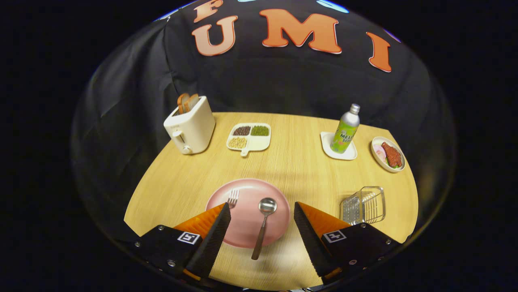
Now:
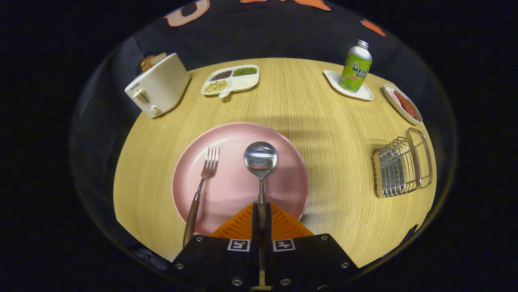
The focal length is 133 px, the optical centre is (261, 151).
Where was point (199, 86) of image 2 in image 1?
[223, 136]
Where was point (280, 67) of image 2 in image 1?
[287, 128]
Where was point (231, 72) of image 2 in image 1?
[250, 129]
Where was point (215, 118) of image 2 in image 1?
[236, 169]
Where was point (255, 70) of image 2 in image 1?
[268, 131]
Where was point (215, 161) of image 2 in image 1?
[235, 199]
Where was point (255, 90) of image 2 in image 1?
[266, 151]
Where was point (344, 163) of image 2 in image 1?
[318, 208]
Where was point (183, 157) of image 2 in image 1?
[214, 194]
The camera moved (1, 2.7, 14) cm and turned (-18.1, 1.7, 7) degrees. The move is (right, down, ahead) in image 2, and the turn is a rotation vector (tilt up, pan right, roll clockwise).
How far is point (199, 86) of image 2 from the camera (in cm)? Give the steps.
In image 1: (223, 136)
Lens distortion: too large to triangulate
Estimated depth ≈ 34.3 cm
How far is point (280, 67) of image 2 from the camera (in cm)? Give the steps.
In image 1: (287, 128)
Lens distortion: too large to triangulate
Estimated depth ≈ 35.1 cm
